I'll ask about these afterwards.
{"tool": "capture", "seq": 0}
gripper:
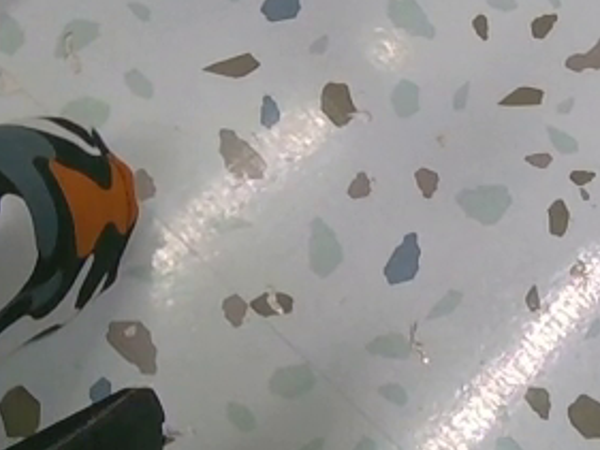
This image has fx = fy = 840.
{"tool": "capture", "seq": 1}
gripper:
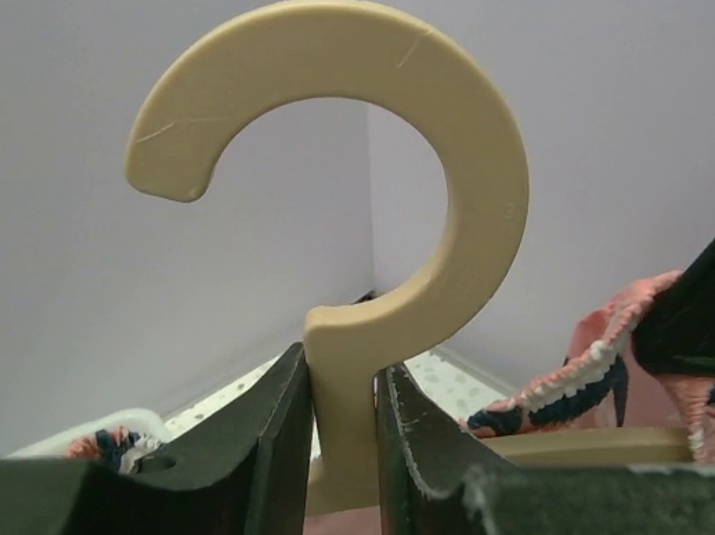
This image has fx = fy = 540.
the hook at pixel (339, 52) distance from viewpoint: 9.0 cm
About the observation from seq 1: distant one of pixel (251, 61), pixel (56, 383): pixel (56, 383)
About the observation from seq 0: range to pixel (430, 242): 29.4 cm
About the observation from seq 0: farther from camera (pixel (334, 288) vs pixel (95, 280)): pixel (334, 288)
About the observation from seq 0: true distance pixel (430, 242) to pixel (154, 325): 9.7 cm
